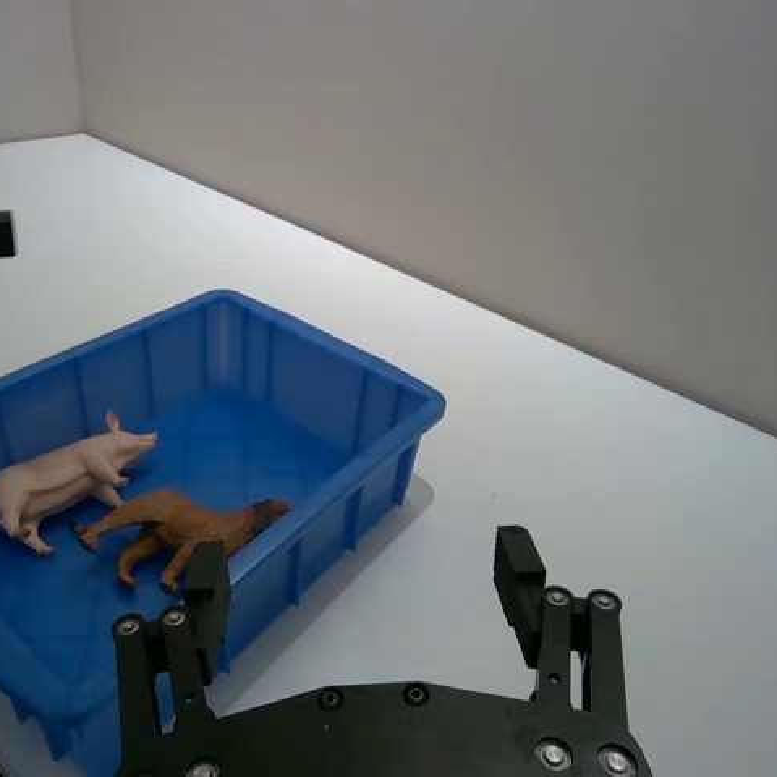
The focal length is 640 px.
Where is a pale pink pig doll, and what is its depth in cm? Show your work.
Position in the image: (34, 489)
Edges: (2, 527), (136, 434)
Size in pixels = √((136 − 2)² + (527 − 434)²) = 163 px
Real size ≈ 8.5 cm
Distance = focal length × real size ÷ size in pixels = 640 × 8.5 ÷ 163 = 33.4 cm
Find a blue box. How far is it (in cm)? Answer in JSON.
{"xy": [266, 408], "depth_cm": 43.4}
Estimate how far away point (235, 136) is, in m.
0.728
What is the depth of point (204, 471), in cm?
38.1
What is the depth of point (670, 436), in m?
0.466
